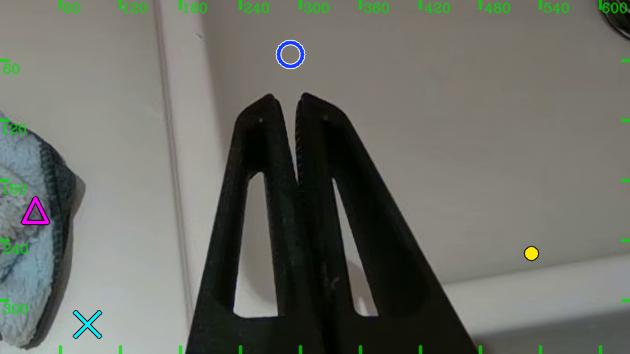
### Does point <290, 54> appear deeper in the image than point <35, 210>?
yes

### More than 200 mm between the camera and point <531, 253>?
yes

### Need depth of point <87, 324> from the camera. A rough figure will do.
The range from the camera to point <87, 324> is 241 mm.

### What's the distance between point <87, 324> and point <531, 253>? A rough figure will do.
The distance from point <87, 324> to point <531, 253> is 194 mm.

